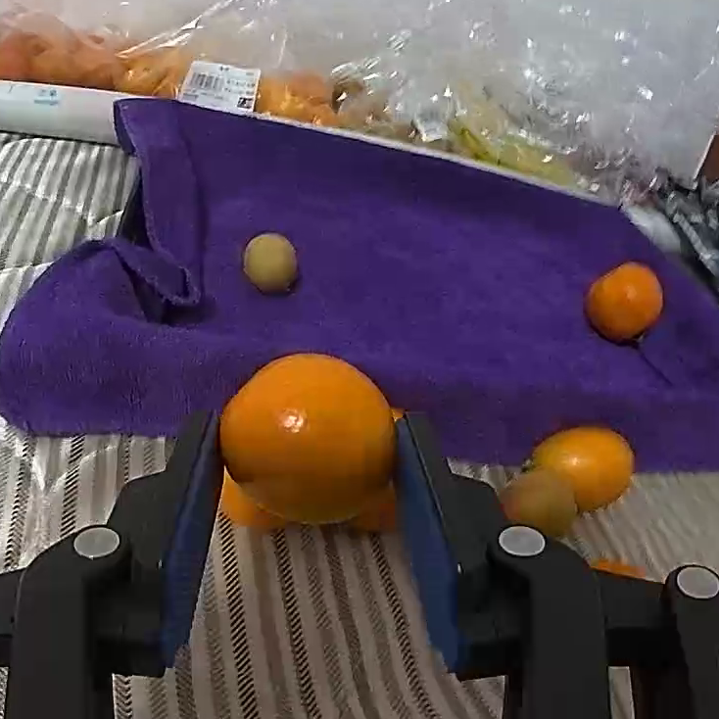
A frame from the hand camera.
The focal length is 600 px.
estimated width of the large orange at [308, 432]: 3.4cm
distance the purple towel at [444, 277] to the big orange at [623, 304]: 10.0cm
